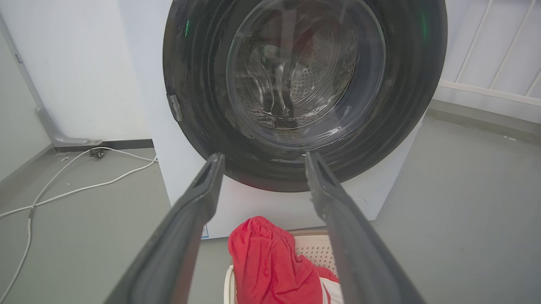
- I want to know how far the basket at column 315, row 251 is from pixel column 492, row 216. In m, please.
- 0.741 m
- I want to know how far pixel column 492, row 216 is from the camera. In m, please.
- That's 0.727 m.
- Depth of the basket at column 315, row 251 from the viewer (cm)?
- It's about 53.3 cm away.
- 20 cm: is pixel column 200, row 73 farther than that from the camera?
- Yes
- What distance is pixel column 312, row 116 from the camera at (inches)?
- Looks like 19.5 in.
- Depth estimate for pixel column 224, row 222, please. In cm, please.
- 58.9 cm or so.
